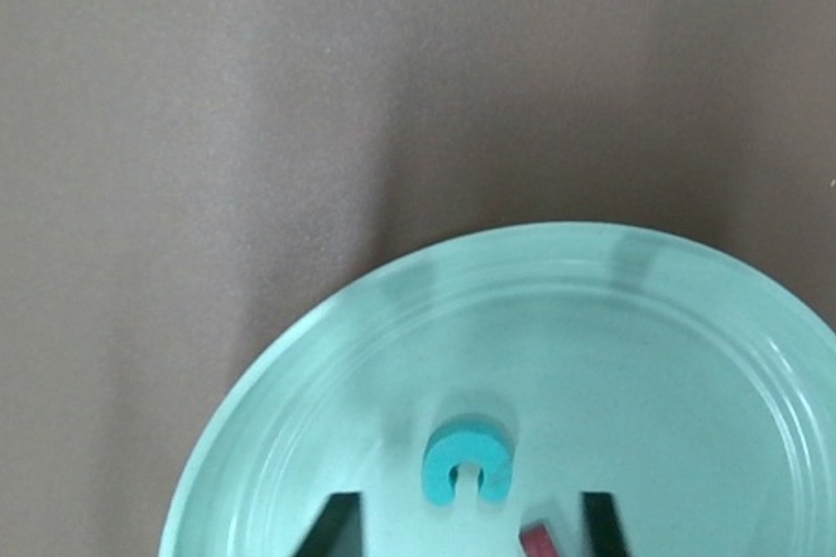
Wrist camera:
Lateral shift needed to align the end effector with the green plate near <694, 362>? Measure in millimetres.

59 mm right

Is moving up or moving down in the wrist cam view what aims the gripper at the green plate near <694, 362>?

Up

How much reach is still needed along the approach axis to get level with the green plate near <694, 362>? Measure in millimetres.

33 mm

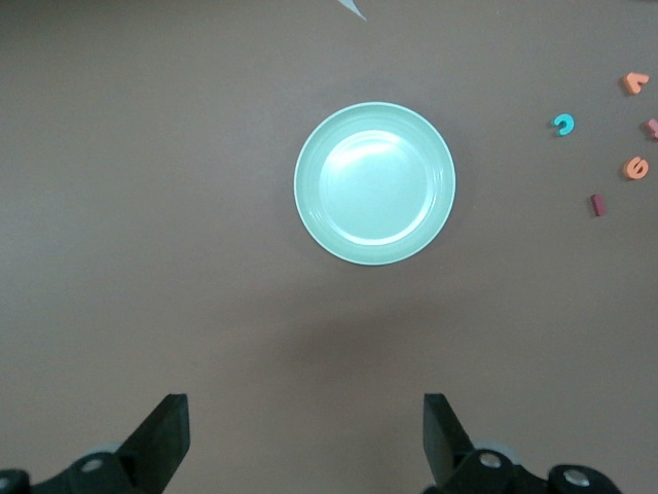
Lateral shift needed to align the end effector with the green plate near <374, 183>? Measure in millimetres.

64 mm right

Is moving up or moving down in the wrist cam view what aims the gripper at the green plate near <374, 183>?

Up

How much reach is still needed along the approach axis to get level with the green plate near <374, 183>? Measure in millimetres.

353 mm

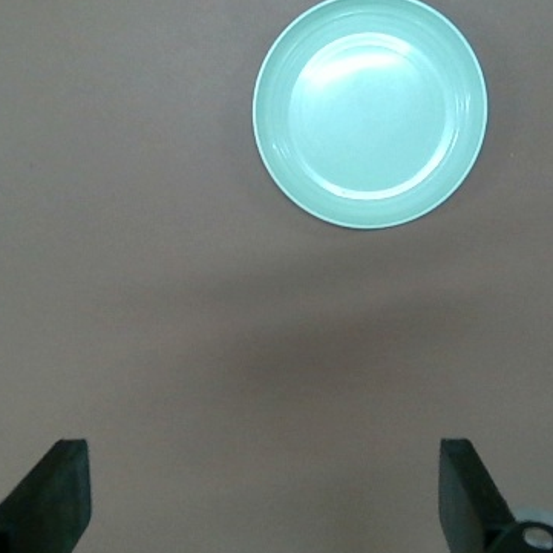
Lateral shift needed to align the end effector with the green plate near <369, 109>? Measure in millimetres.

68 mm right

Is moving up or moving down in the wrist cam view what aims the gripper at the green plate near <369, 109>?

Up

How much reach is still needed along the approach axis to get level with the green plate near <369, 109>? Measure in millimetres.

367 mm

